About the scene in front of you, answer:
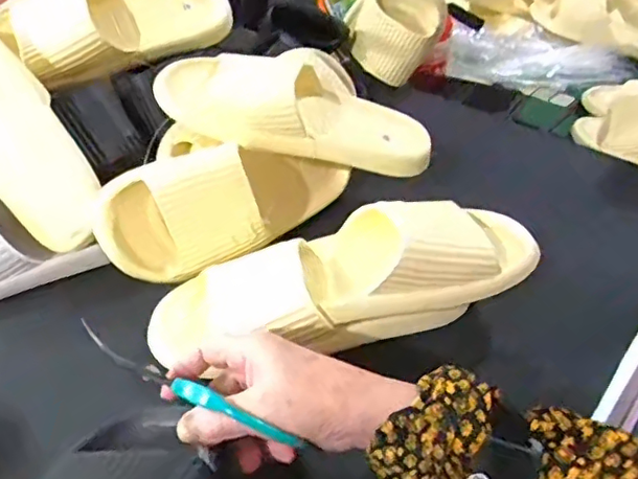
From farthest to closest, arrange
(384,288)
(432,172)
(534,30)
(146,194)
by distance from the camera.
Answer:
(534,30), (432,172), (146,194), (384,288)

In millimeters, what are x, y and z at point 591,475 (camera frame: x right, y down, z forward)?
(148, 128, 330)

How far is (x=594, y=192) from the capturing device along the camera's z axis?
0.773 metres

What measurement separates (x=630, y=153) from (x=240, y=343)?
0.731 meters

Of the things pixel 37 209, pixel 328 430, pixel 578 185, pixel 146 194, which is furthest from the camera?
pixel 578 185

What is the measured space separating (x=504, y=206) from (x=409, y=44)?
0.260 meters

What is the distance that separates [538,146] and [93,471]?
25.89 inches

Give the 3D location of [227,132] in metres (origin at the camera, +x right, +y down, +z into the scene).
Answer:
(-0.080, -0.094, 0.535)

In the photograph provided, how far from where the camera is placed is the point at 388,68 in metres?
0.812

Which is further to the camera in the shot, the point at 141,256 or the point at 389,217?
the point at 141,256

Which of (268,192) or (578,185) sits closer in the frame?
(268,192)

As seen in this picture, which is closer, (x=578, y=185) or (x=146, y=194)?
(x=146, y=194)

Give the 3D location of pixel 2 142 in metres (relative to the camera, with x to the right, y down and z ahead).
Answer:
(-0.271, -0.083, 0.520)

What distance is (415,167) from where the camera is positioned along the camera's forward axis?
574 millimetres

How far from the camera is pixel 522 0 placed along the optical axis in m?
1.227

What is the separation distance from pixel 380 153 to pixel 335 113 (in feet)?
0.203

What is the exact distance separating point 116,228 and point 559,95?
0.806m

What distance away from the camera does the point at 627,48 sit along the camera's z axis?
46.50 inches

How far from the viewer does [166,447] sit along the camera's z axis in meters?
0.334

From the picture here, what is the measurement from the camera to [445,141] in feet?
2.802

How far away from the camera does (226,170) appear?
19.61 inches

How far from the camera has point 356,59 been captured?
847 mm

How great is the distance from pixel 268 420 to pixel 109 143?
345 mm
